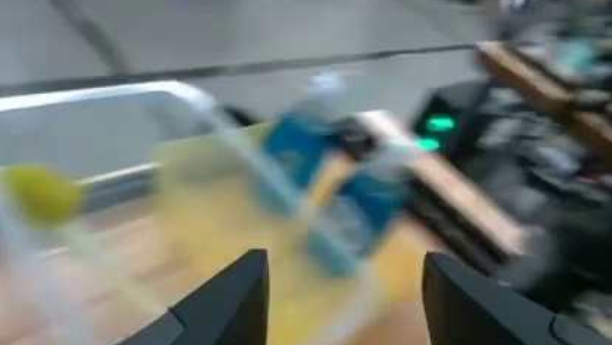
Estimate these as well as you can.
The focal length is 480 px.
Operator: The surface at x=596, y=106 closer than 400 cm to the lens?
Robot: yes
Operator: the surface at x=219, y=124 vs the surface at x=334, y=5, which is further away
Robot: the surface at x=334, y=5
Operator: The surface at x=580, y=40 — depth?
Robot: about 176 cm
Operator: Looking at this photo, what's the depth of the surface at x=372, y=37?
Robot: about 396 cm
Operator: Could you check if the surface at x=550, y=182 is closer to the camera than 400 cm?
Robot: yes
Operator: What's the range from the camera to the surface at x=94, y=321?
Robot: about 39 cm
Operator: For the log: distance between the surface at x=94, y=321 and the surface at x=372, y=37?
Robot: about 384 cm
